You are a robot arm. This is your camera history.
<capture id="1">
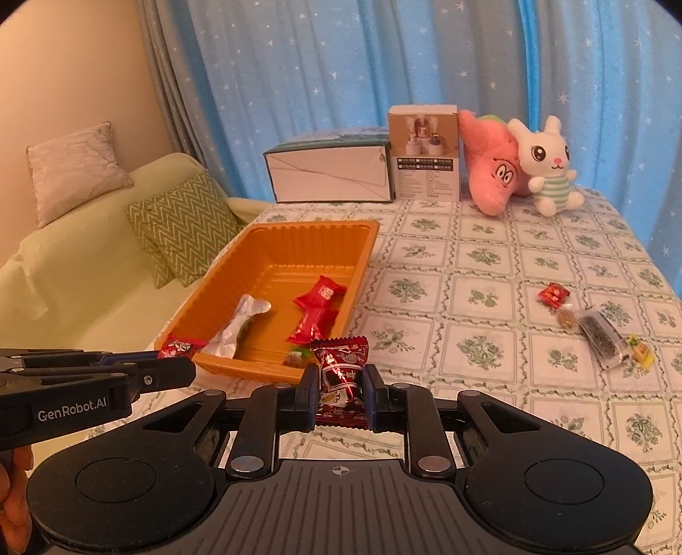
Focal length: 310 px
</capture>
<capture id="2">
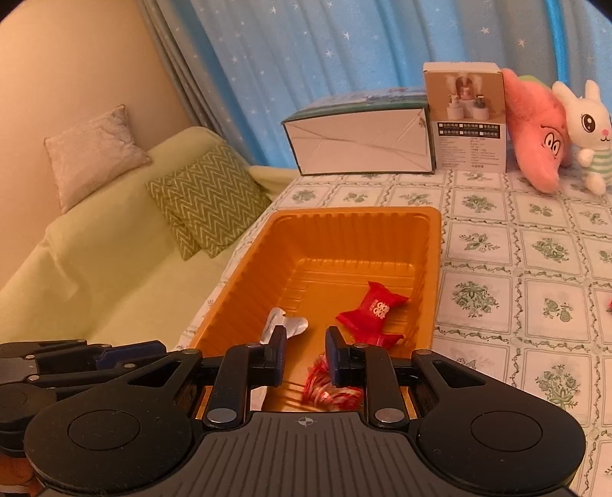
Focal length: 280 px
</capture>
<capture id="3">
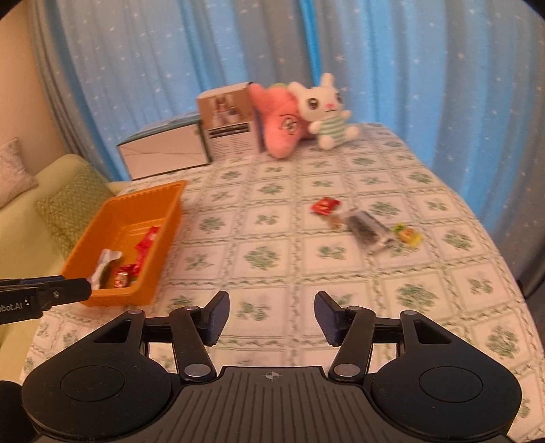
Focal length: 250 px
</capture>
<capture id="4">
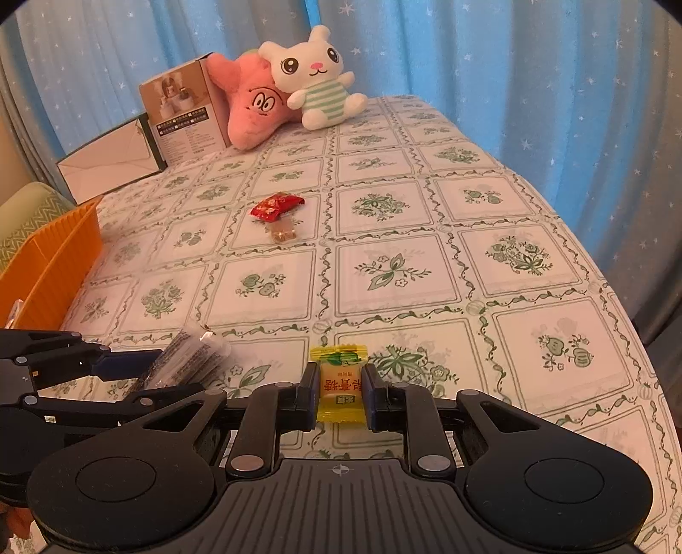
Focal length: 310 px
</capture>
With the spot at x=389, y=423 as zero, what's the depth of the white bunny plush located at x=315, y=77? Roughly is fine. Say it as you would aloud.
thirty-two centimetres

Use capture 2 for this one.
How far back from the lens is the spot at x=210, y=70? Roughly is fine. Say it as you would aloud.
one hundred three centimetres

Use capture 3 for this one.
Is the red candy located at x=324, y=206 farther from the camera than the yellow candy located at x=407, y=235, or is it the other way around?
the red candy

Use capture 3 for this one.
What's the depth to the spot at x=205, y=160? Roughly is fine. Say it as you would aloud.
sixty-five centimetres

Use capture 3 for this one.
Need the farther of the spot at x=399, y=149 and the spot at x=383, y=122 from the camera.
the spot at x=383, y=122

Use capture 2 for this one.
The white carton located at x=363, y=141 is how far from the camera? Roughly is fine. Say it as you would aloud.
forty-seven centimetres

